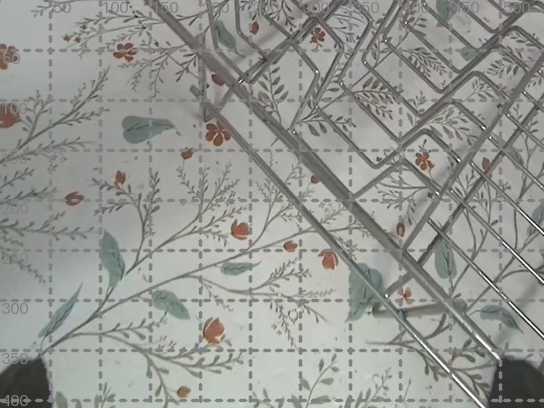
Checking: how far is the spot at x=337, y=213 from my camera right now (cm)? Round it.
32
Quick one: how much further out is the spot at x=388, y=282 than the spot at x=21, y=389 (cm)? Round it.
22
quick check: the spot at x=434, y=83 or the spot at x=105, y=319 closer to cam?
spot at x=105, y=319
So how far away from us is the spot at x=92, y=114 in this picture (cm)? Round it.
30
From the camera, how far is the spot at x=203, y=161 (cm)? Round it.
31
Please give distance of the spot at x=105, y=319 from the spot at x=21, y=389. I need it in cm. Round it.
19
